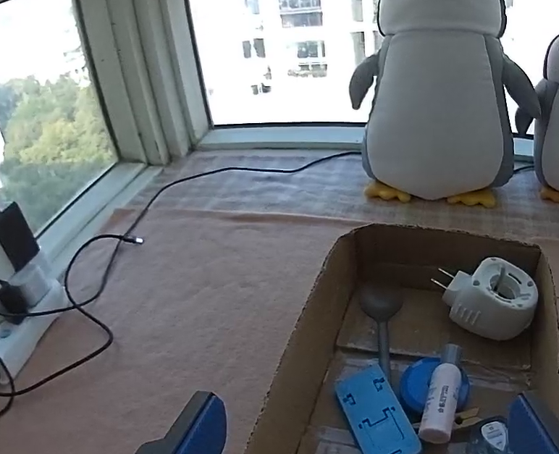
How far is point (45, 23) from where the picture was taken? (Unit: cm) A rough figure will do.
51 cm

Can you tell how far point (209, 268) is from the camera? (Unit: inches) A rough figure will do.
18 in

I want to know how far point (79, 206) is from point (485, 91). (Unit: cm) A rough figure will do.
54 cm

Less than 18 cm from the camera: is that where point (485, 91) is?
No

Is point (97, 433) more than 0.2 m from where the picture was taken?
Yes

